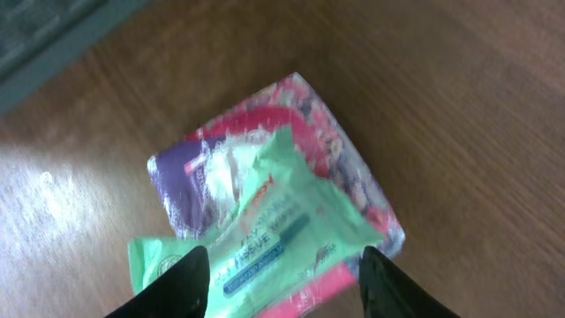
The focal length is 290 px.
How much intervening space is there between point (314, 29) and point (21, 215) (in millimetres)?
310

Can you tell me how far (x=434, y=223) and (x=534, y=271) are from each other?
0.068 m

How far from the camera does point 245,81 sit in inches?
10.03

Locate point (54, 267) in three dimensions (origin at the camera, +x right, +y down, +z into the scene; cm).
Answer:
(-18.8, 9.1, 23.6)

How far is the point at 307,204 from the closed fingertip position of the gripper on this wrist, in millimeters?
47

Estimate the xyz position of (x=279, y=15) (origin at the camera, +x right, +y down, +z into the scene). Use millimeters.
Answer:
(-1, -134, 267)

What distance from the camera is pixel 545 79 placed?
0.725 ft

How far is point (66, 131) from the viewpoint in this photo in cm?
26.6

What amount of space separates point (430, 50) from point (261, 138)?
0.171m

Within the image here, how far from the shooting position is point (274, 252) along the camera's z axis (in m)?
0.126

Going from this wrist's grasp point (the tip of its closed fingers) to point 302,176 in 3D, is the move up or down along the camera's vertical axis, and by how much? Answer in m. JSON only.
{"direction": "up", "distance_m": 0.026}

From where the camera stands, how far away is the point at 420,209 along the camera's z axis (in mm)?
210

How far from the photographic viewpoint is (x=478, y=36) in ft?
0.776

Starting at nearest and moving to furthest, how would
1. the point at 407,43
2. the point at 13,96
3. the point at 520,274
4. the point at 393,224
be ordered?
the point at 393,224 → the point at 520,274 → the point at 407,43 → the point at 13,96

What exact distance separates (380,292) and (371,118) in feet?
0.589

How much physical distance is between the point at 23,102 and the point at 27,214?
4.41 inches

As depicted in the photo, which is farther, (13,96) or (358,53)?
(13,96)

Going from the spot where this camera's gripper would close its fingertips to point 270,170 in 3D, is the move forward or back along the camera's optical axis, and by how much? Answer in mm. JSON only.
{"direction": "forward", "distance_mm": 53}

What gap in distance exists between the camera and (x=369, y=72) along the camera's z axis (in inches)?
9.52

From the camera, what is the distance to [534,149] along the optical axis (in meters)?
0.210

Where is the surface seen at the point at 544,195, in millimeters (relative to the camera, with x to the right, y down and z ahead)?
(188, 26, 202)

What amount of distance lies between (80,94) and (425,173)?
1.040 ft

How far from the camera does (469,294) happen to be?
19.3cm

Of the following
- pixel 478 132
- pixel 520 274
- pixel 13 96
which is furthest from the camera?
pixel 13 96

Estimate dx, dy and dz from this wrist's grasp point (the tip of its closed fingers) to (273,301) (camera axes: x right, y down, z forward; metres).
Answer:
(-0.003, 0.030, 0.035)

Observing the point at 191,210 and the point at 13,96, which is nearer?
the point at 191,210

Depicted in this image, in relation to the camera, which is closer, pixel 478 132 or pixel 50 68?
pixel 478 132
